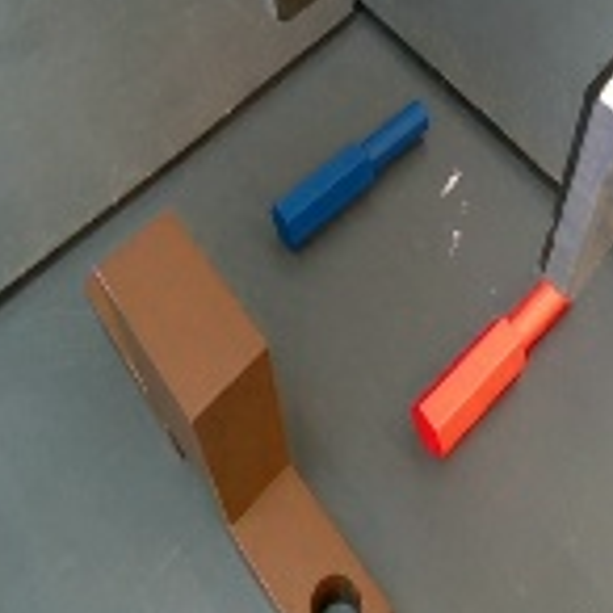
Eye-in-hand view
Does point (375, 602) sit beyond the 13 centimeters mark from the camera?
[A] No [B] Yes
B
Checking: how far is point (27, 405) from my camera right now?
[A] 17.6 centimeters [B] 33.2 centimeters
B
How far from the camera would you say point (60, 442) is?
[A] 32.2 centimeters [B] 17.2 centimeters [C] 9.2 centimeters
A
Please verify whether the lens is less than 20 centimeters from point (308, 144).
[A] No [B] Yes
A
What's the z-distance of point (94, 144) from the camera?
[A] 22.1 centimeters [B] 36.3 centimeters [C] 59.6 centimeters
B
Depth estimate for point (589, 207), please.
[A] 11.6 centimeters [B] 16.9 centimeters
A
